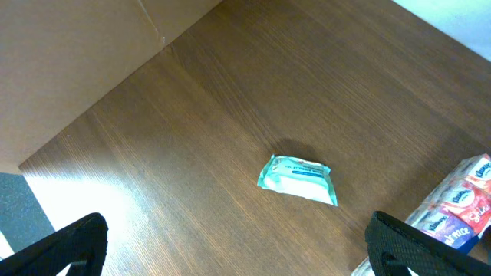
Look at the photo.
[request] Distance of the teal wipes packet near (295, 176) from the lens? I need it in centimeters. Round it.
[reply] About 39 cm from the camera.
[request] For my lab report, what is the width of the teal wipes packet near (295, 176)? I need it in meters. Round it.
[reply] I'd say 0.06 m.
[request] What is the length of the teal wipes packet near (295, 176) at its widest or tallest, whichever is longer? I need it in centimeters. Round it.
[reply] Somewhere around 11 cm.
